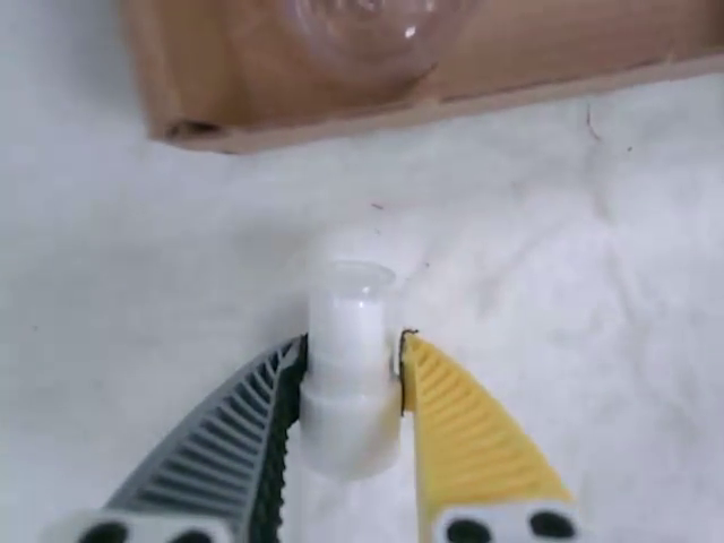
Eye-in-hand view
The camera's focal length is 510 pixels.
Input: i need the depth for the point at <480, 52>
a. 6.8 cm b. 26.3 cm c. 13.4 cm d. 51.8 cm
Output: c.
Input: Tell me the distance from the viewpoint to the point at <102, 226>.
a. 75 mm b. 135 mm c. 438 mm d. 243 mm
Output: b.
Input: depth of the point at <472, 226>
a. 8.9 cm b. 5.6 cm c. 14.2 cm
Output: c.
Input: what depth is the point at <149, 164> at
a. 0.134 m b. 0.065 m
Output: a.
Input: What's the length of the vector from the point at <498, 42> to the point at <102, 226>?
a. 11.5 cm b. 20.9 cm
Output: a.
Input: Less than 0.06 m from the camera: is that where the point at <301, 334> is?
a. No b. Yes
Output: a.
